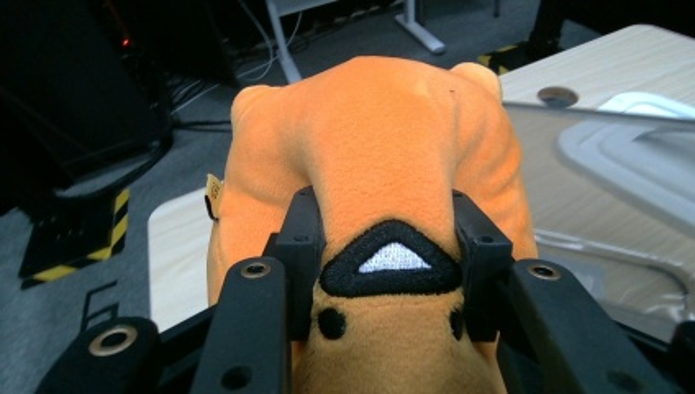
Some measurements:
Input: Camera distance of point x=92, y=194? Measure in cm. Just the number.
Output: 138.3
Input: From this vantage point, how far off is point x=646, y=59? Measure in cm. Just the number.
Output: 50.6
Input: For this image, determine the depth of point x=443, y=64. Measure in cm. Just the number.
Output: 175.6
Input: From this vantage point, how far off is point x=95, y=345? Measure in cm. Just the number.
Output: 5.8
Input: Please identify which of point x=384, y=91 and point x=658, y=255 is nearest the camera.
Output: point x=384, y=91
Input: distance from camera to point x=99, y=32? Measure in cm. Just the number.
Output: 120.7
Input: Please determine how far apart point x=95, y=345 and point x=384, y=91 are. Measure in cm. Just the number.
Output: 8.6
